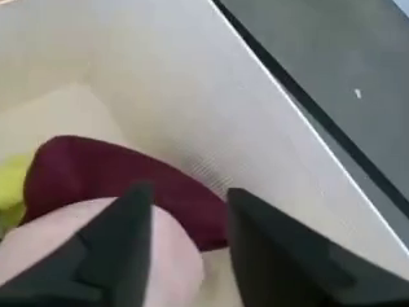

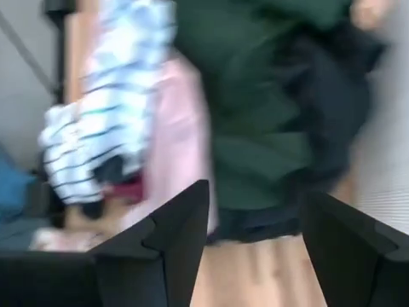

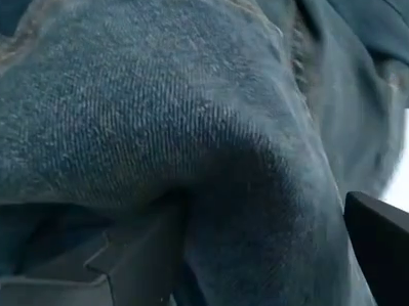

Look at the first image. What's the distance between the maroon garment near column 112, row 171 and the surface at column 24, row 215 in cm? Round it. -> Roughly 8 centimeters.
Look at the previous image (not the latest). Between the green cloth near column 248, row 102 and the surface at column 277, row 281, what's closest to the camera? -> I'd say the green cloth near column 248, row 102.
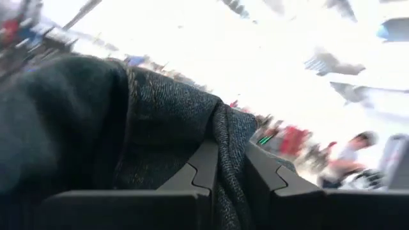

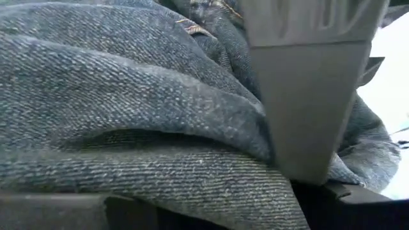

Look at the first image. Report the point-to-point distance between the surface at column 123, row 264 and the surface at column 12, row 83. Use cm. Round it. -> Close to 39 centimeters.
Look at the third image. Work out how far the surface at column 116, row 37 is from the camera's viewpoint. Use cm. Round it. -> It's 8 centimeters away.
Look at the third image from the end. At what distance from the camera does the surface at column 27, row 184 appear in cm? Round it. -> Somewhere near 9 centimeters.
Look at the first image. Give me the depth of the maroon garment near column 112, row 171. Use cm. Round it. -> That's 32 centimeters.
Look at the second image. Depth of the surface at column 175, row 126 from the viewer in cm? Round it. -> About 23 centimeters from the camera.
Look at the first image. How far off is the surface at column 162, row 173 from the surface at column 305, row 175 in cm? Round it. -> My estimate is 11 centimeters.
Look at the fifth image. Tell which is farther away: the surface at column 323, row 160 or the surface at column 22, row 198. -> The surface at column 323, row 160.
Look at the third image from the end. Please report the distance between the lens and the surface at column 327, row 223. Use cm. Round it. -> Roughly 9 centimeters from the viewpoint.
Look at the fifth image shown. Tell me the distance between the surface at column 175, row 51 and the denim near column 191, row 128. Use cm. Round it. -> About 3 centimeters.
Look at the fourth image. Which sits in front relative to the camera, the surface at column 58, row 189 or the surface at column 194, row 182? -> Pretty sure it's the surface at column 194, row 182.
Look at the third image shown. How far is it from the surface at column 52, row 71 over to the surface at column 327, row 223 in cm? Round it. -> It's about 8 centimeters.
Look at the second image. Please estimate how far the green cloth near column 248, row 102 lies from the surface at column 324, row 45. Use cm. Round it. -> I get 10 centimeters.
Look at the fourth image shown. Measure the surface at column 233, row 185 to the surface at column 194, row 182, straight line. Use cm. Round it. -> ~2 centimeters
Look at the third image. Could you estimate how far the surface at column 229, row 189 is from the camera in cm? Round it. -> 9 centimeters or so.
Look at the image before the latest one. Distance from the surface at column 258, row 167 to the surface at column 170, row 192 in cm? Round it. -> approx 4 centimeters
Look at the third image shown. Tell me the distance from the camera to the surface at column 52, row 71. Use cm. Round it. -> 9 centimeters, roughly.
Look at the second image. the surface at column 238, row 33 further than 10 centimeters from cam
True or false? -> true
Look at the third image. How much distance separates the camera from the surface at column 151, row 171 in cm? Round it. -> Its depth is about 9 centimeters.
